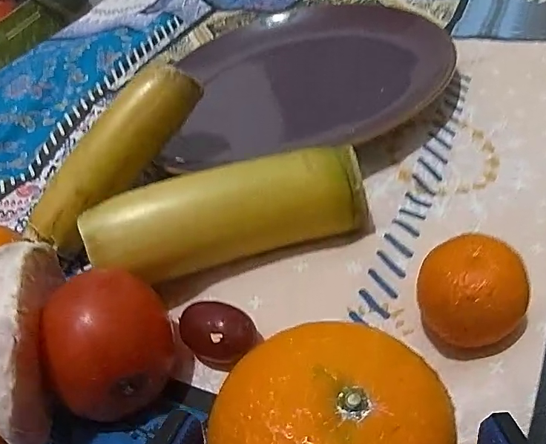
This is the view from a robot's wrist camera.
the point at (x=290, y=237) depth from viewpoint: 7 in
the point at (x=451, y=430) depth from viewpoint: 4 in
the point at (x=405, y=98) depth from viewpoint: 9 in
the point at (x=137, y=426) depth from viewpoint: 5 in
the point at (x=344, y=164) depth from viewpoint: 7 in
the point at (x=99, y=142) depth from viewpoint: 8 in
